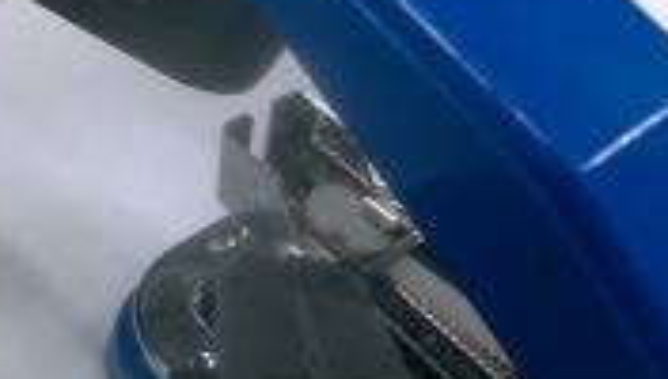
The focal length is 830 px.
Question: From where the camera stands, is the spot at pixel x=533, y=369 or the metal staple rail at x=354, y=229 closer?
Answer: The spot at pixel x=533, y=369 sits closer.

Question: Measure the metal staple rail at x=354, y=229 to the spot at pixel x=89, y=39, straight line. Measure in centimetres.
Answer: Around 10.7 centimetres, point to point.

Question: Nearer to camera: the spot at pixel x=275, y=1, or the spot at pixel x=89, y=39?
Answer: The spot at pixel x=275, y=1 is closer to the camera.

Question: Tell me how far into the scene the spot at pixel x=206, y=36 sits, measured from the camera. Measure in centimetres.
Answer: The depth is 9.9 centimetres.

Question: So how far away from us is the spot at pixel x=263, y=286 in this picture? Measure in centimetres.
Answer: The depth is 8.3 centimetres.

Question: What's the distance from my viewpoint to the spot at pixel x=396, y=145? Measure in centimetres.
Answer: Around 8.3 centimetres.

